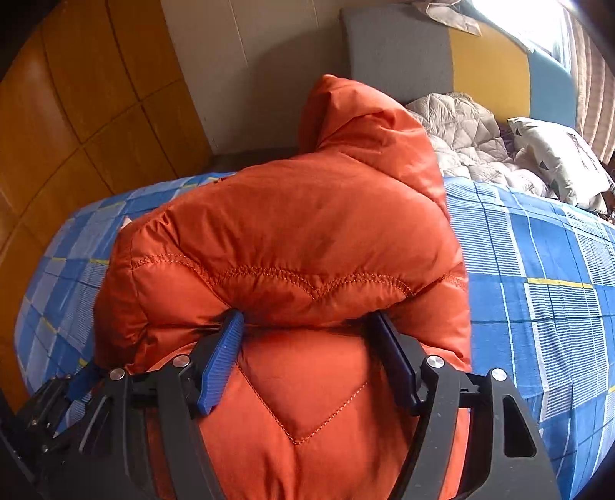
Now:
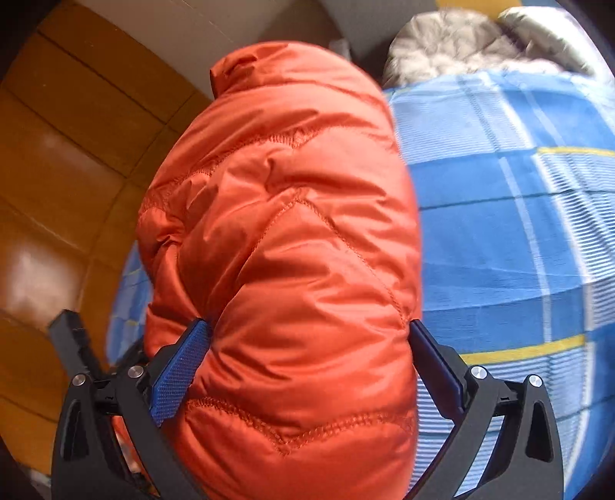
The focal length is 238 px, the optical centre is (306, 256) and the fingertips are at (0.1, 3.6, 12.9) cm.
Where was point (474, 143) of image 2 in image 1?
[482, 262]
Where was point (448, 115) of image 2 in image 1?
[464, 226]
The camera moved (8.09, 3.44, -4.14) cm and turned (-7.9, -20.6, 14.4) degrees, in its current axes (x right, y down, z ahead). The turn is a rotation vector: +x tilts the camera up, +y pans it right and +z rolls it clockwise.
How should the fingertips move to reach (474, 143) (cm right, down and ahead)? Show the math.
Match in image 1: (482, 262)
Lens distortion: too large to triangulate
Depth by eye ~ 15.6 cm
Right of the camera ~ 15.1 cm
Down from the camera ~ -10.1 cm
From the fingertips = (right, down, depth) - fingertips = (15.1, -10.1, 15.6) - (0.1, 3.6, 12.9) = (15.0, -13.7, 2.7) cm
Between the fingers? no
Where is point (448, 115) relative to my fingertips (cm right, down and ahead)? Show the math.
Match in image 1: (464, 226)
Lens distortion: significant, but it mostly cancels in the depth
Corrected for the turn = (464, 226) rotated by (7.9, 20.6, -14.4) degrees = (623, 100)
Parallax in x = 623 - 448 = 175 px
Pixels from centre = 623 - 306 = 317 px
Depth = (focal length * move right - pixels from centre * move ahead) / parallax = (238 * 8.09 - 317 * (-4.14)) / 175 = (1925.42 - (-1312.38)) / 175 = 3237.8 / 175 = 18.5 cm
Right of the camera ~ 14.9 cm
Down from the camera ~ -14.8 cm
From the fingertips = (right, down, depth) - fingertips = (14.9, -14.8, 18.5) - (0.1, 3.6, 12.9) = (14.8, -18.4, 5.6) cm
Between the fingers? no
